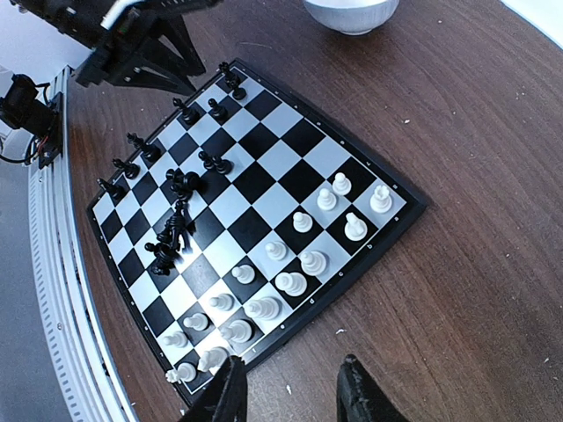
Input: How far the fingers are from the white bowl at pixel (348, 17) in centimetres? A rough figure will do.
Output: 32 cm
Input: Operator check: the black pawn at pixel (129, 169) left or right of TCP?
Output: Left
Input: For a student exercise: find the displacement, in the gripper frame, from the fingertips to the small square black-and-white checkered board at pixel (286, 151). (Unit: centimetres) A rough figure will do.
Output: Left 0 cm, up 2 cm, forward 21 cm
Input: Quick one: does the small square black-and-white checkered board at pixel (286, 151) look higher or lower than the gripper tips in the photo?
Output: Higher
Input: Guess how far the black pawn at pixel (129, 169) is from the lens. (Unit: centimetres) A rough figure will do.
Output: 31 cm
